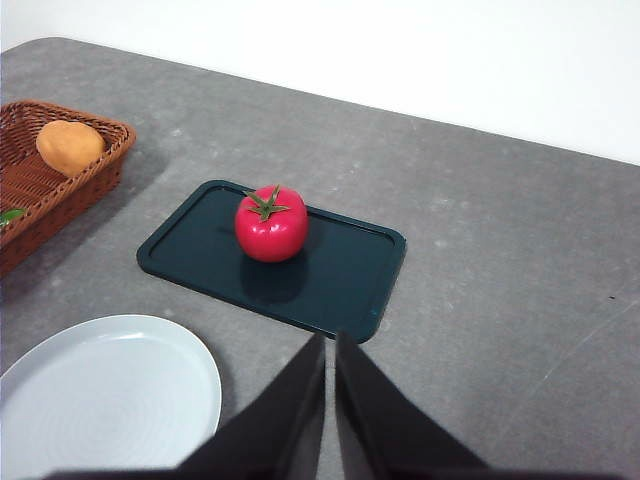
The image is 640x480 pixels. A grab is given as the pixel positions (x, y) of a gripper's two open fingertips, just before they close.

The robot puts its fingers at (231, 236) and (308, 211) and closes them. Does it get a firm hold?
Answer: Yes

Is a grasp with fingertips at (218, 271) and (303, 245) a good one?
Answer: No

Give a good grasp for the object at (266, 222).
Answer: [[228, 227], [314, 223]]

